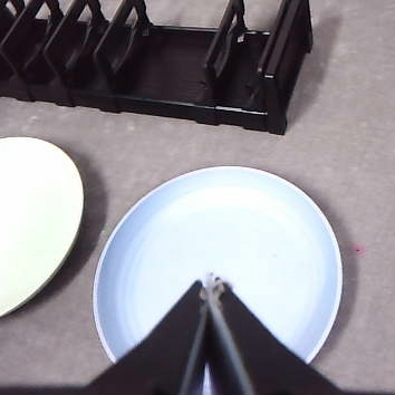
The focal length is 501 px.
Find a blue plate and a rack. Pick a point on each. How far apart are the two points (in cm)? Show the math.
Blue plate: pixel (222, 252), depth: about 43.2 cm
Rack: pixel (129, 46), depth: about 54.5 cm
Gap across the image: about 23.3 cm
Depth gap = 54.5 - 43.2 = 11.3 cm
Total distance = sqrt(gap across the image^2 + depth gap^2) = sqrt(23.3^2 + 11.3^2) = 25.9 cm
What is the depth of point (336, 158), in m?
0.452
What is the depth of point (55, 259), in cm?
46.6
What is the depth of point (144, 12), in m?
0.552
